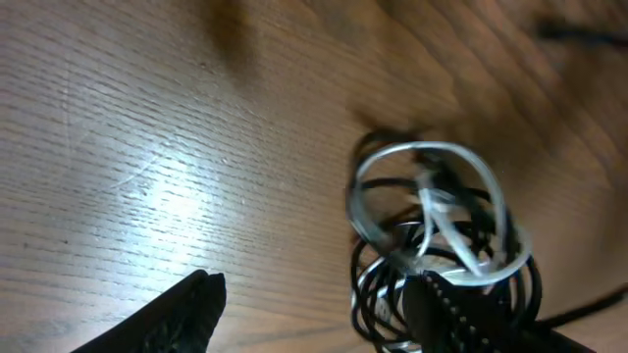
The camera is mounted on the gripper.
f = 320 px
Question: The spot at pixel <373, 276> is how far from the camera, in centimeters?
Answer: approx. 20.2 centimeters

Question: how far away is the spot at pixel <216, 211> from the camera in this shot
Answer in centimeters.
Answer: approx. 16.7 centimeters

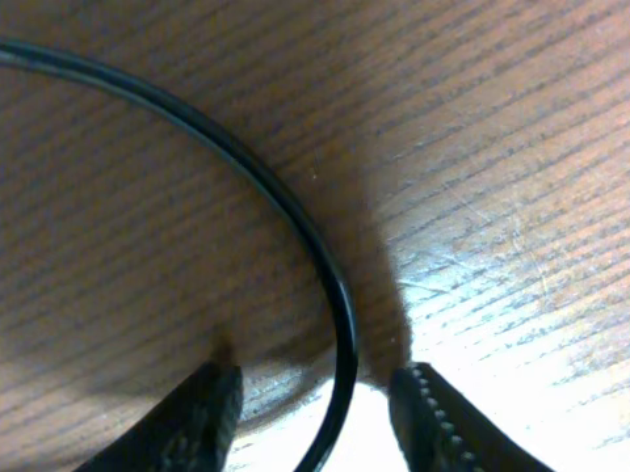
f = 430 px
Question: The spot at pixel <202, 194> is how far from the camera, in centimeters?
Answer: approx. 8.5 centimeters

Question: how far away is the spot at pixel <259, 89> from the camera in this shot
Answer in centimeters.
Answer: approx. 8.1 centimeters

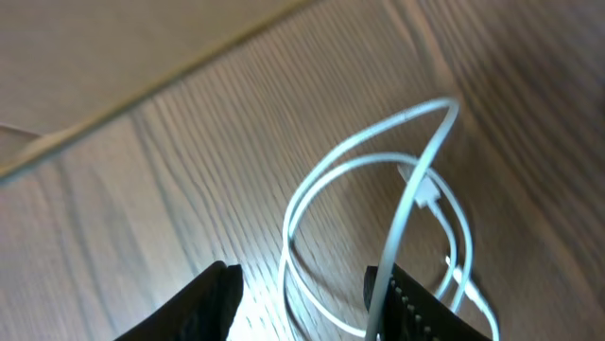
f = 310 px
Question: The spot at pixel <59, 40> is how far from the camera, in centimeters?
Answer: approx. 15.3 centimeters

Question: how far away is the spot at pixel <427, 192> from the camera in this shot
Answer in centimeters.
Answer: approx. 17.8 centimeters

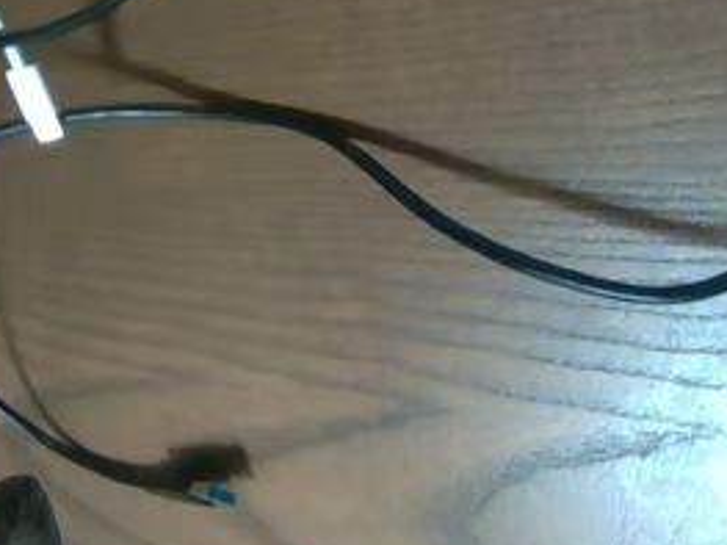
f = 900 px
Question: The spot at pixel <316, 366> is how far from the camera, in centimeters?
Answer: approx. 29.5 centimeters

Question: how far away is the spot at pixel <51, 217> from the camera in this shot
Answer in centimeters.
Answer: approx. 34.8 centimeters

